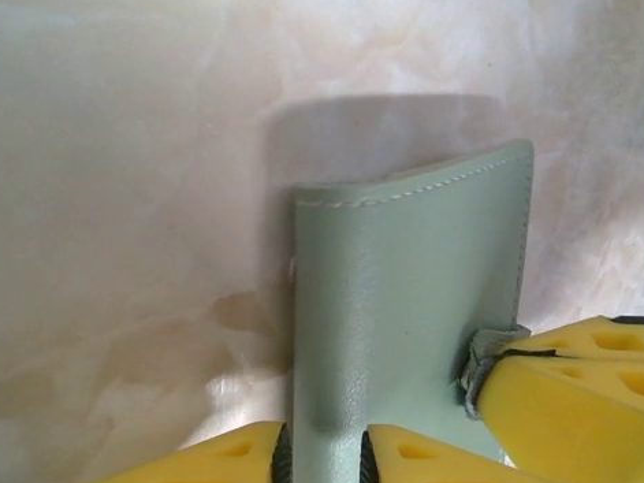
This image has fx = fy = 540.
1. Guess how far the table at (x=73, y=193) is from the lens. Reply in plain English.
From where the picture was taken, the table at (x=73, y=193) is about 7.2 centimetres away.
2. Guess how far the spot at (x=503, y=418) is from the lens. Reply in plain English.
From where the picture was taken, the spot at (x=503, y=418) is about 11.4 centimetres away.
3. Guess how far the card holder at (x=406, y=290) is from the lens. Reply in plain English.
From where the picture was taken, the card holder at (x=406, y=290) is about 10.3 centimetres away.
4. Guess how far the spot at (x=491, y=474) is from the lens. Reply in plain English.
From where the picture was taken, the spot at (x=491, y=474) is about 7.0 centimetres away.
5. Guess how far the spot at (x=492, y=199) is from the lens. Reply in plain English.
From where the picture was taken, the spot at (x=492, y=199) is about 11.8 centimetres away.
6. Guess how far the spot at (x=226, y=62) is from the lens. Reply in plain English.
From where the picture was taken, the spot at (x=226, y=62) is about 8.4 centimetres away.
